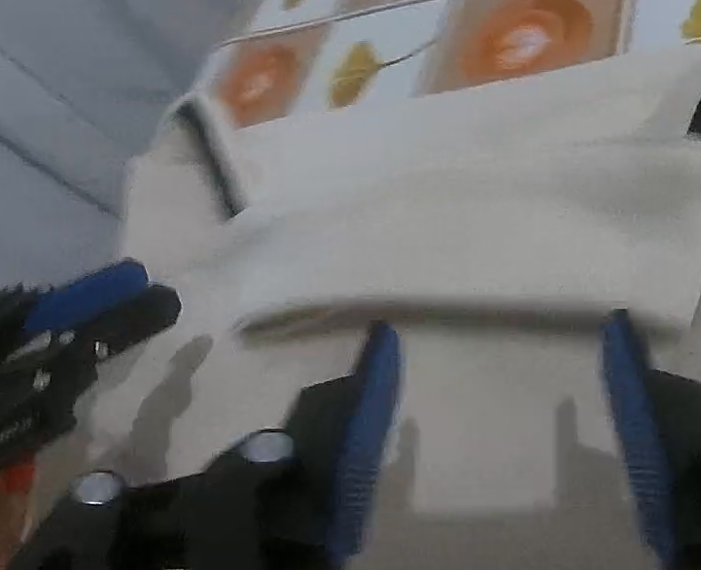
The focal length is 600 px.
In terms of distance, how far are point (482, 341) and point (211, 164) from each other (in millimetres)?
188

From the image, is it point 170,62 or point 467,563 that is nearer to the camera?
point 467,563

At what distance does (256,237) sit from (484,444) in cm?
14.1

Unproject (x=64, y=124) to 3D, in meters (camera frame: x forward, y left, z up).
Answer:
(1.295, 0.711, 0.346)

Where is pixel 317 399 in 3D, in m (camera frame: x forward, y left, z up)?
(0.101, 0.006, -0.019)

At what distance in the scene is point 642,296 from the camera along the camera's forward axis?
0.486 ft

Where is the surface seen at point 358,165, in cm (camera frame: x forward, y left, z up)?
(25.4, -0.3, 5.1)

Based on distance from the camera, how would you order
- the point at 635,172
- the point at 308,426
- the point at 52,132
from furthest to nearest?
1. the point at 52,132
2. the point at 635,172
3. the point at 308,426

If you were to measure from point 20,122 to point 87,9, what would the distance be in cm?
31.8

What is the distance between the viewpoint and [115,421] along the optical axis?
1.000 feet

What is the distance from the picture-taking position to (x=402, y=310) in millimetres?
218

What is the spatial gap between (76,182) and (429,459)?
138.5 cm

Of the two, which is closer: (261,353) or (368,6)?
(261,353)

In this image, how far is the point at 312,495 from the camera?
3.22 inches

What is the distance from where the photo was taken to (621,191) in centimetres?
16.1

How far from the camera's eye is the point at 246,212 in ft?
0.90

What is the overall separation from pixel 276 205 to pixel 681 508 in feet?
0.73

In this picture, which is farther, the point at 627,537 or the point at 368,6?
the point at 368,6

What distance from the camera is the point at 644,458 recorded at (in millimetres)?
81

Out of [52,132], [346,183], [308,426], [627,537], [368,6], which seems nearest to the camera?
[308,426]

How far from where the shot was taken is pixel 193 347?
285 mm

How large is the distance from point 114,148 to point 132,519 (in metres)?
1.49

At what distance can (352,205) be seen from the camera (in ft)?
0.77
